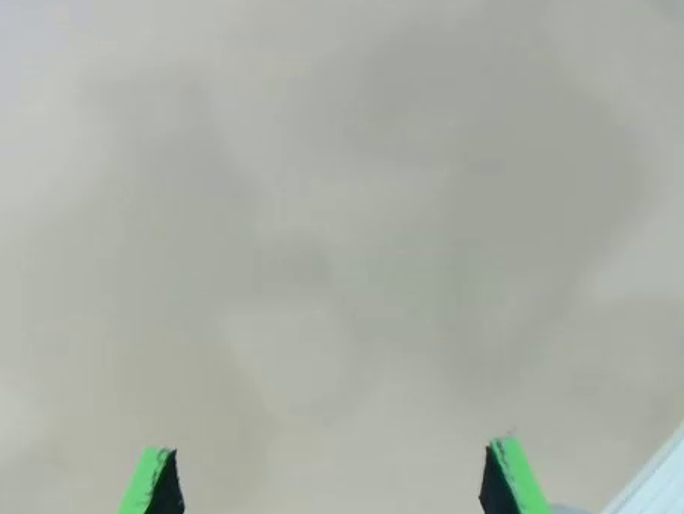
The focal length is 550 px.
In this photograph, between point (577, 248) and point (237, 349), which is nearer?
point (237, 349)

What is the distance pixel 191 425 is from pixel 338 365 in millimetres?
97

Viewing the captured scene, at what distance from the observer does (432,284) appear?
1.113 feet

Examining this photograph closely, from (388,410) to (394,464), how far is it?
0.04 metres

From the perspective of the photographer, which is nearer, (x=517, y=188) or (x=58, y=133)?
(x=58, y=133)

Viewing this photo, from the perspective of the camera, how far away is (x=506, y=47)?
36.7 centimetres

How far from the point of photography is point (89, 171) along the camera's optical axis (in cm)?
31.8

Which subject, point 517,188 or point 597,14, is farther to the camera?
point 597,14

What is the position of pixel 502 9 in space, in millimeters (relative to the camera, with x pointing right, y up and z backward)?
(119, 186, -370)

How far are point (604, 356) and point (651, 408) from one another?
63 millimetres

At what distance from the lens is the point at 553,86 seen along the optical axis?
36.8 cm

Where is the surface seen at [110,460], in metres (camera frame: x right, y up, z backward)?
(-0.142, -0.122, -0.298)

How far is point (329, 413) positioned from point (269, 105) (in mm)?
196

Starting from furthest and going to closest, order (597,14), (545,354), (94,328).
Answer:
(597,14) → (545,354) → (94,328)

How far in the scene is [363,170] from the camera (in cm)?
34.1

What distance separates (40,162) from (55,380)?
13.9 centimetres

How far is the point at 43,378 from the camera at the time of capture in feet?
0.98

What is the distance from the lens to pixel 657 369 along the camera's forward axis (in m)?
0.36

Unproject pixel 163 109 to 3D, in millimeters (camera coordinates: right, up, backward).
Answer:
(-112, 95, -329)

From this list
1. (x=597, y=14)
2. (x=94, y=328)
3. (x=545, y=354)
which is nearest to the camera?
(x=94, y=328)

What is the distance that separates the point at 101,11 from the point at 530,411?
40.2cm

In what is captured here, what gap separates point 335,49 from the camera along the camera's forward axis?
1.143 ft

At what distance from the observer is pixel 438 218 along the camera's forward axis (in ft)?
1.13
